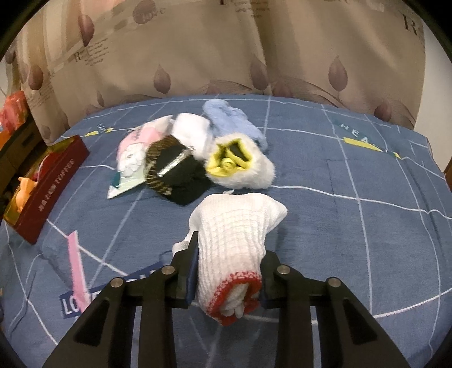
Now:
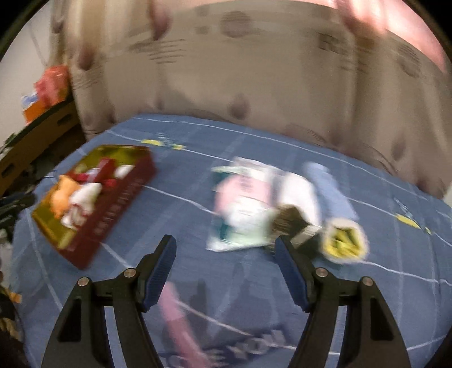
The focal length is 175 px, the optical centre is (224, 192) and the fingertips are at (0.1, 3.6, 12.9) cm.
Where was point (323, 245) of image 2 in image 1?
[208, 168]
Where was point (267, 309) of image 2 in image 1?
[144, 245]
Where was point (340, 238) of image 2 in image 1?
[227, 156]
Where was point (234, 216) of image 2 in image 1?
[122, 163]
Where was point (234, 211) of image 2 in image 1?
[123, 158]
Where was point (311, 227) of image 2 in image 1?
[185, 150]
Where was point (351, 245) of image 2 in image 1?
[237, 158]
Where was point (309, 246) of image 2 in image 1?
[192, 171]
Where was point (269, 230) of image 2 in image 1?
[146, 165]
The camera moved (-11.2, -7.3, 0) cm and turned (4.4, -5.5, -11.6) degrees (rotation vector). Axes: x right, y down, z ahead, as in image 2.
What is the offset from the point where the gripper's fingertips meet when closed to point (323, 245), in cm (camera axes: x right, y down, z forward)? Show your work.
Match in image 1: (208, 168)
Lens distortion: too large to triangulate
Depth: about 17.1 cm
Right of the camera: about 11.4 cm
Down from the camera: about 6.2 cm
From the fingertips = (right, down, depth) - fingertips = (11.4, 6.2, 17.1) - (0.1, 3.6, 12.9) = (11.3, 2.6, 4.2) cm
Would closing now pinch that exact spot? no
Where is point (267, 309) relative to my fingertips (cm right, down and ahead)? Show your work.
Match in image 1: (144, 245)
Lens distortion: too large to triangulate
Depth: about 14.5 cm
Right of the camera: about 4.4 cm
Down from the camera: about 12.0 cm
From the fingertips = (right, down, depth) - fingertips = (4.4, 12.0, 14.5) - (0.1, 3.6, 12.9) = (4.3, 8.4, 1.6) cm
Would closing now pinch that exact spot? no
